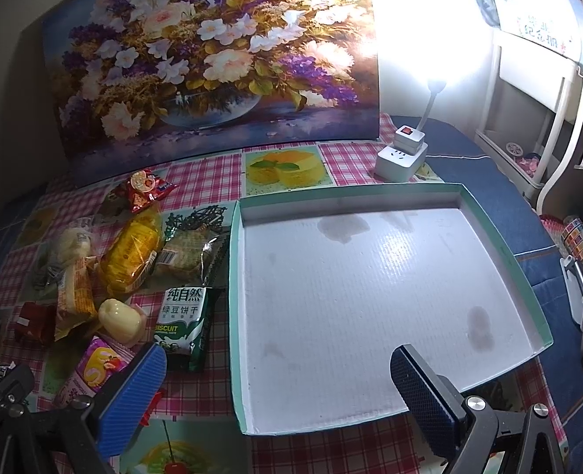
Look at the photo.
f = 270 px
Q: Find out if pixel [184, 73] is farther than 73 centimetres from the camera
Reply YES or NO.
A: NO
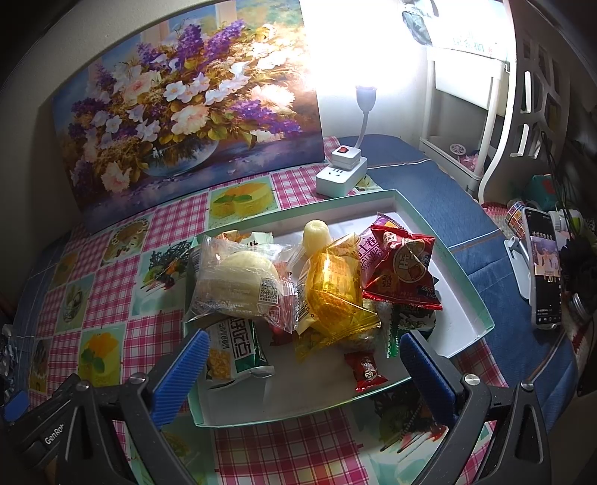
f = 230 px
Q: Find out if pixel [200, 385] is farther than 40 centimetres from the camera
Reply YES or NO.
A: NO
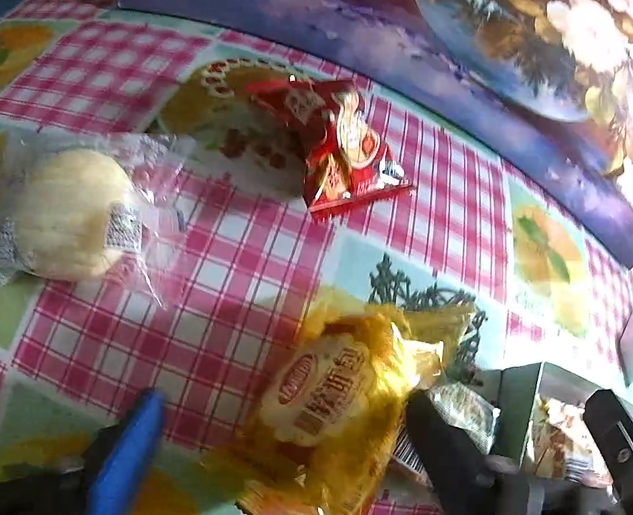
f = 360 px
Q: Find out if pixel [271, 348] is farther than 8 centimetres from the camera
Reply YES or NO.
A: YES
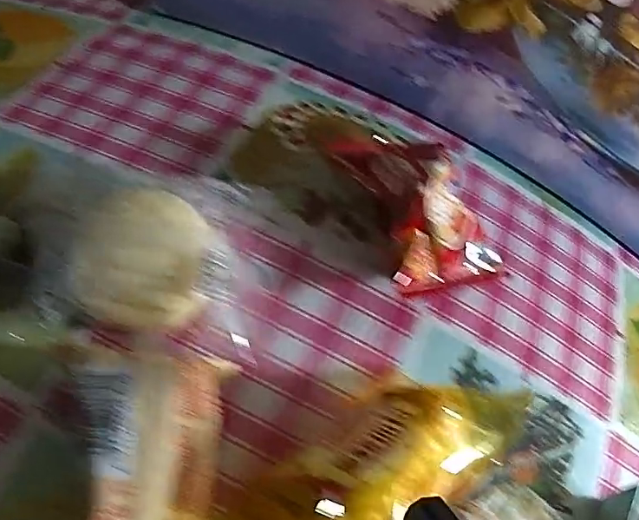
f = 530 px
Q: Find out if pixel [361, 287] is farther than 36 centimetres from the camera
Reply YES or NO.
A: NO
